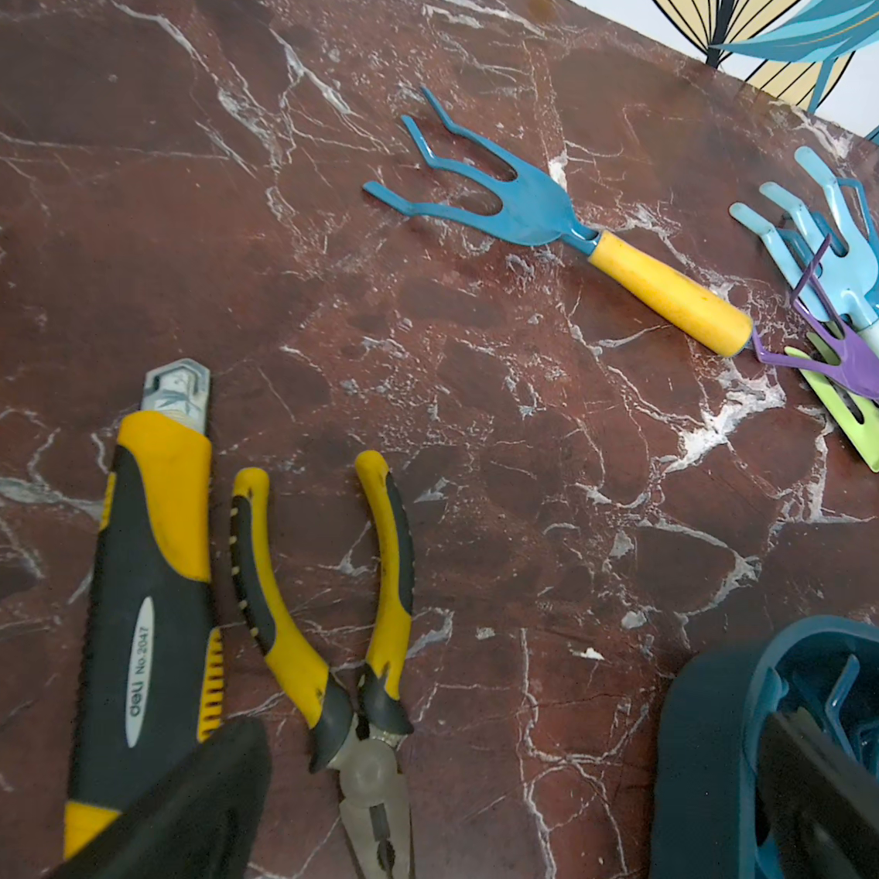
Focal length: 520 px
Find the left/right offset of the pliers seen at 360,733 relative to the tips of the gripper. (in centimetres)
Left by 5.1 cm.
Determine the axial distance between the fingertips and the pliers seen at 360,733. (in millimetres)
Approximately 52 mm.
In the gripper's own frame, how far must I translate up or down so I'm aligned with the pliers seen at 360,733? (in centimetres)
Down by 7.2 cm.
